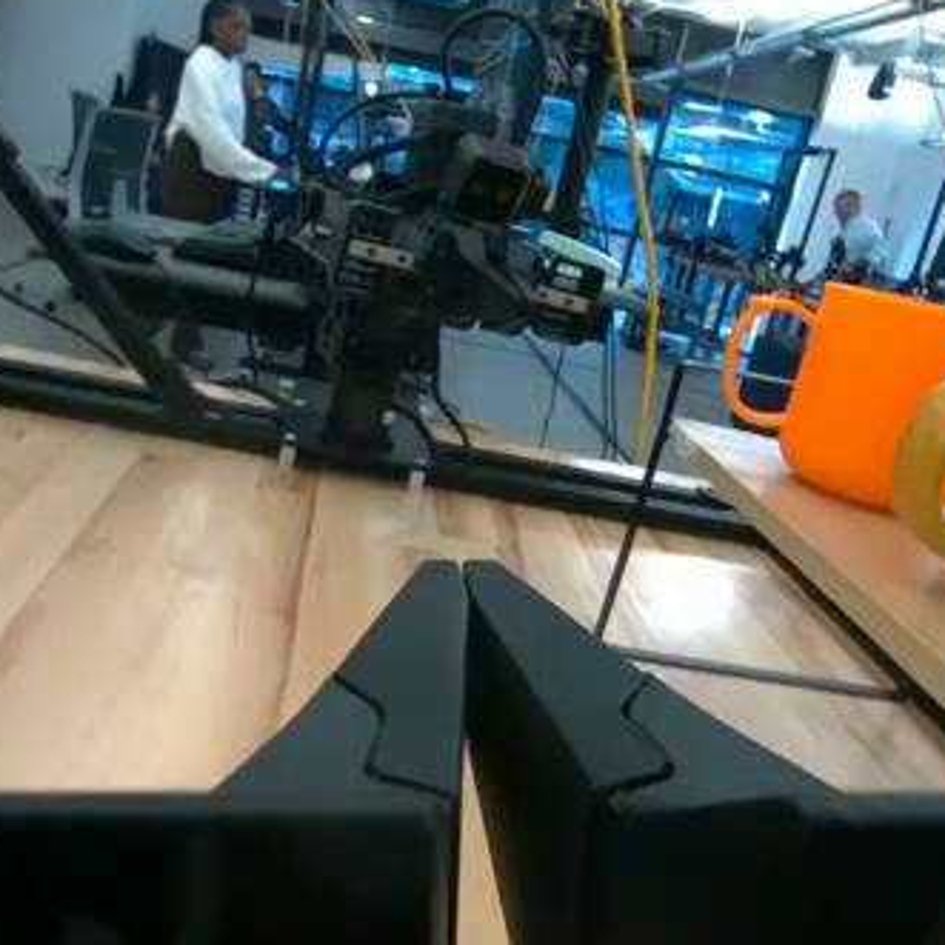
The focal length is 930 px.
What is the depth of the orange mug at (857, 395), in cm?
40.2
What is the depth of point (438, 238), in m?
0.57
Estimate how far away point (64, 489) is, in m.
0.62
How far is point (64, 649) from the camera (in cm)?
44.4
